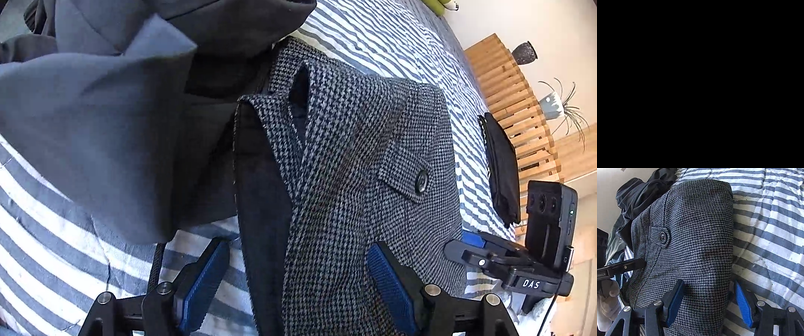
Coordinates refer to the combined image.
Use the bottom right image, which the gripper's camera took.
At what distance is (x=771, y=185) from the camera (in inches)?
4.62

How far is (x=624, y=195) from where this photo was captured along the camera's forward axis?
242mm

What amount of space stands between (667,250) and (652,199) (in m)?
0.170

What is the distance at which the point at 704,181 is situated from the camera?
120mm

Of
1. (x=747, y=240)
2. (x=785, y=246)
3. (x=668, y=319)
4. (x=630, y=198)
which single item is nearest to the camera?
(x=668, y=319)

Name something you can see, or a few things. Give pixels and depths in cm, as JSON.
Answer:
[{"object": "black garment", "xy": [646, 189], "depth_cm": 21.1}, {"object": "pants", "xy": [690, 237], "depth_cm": 12.0}]

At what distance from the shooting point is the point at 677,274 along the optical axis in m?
0.124

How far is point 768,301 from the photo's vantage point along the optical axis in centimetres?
8.8

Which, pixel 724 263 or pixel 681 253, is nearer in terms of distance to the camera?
pixel 724 263

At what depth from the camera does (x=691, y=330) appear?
9.3 centimetres

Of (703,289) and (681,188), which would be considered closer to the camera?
(703,289)

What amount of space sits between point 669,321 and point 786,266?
11.8 centimetres

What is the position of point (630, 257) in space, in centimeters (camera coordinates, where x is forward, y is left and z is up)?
(29.4, 21.9, -1.7)

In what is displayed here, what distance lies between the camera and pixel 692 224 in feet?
0.397

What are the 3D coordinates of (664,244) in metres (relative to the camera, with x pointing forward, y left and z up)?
(0.146, 0.049, 0.010)

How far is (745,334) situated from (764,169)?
0.254 m

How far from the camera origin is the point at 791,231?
0.091 m

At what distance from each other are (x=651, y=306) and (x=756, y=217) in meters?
0.145
